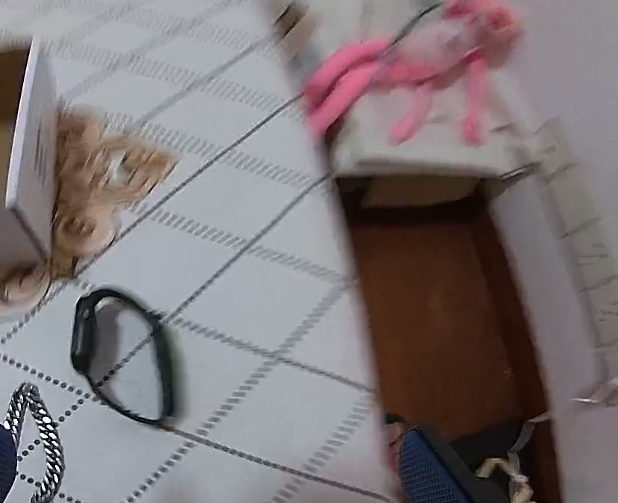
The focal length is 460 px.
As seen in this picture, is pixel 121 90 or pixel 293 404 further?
pixel 121 90

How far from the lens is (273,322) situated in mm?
259

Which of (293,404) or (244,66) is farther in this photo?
(244,66)

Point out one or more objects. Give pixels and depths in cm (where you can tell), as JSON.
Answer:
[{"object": "link chain", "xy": [43, 454]}, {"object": "black watch", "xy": [129, 357], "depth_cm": 22.9}, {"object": "pink toy", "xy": [420, 64], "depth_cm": 72.1}]

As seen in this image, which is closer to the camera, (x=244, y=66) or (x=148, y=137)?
(x=148, y=137)

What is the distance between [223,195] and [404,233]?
0.611 meters

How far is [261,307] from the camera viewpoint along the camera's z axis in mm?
260

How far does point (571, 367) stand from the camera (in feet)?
2.166

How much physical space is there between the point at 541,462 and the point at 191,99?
2.687ft

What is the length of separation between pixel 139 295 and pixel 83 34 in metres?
0.231

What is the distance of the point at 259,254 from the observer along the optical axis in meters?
0.273

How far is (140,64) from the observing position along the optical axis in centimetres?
31.1

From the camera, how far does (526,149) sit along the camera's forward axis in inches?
27.19

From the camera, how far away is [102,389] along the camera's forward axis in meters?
0.218

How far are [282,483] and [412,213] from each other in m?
0.707

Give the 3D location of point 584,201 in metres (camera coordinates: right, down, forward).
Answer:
(0.427, -0.084, 0.612)

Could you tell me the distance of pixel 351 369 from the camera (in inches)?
10.23

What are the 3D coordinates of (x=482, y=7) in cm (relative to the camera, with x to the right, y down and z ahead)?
(29.2, -38.1, 61.9)
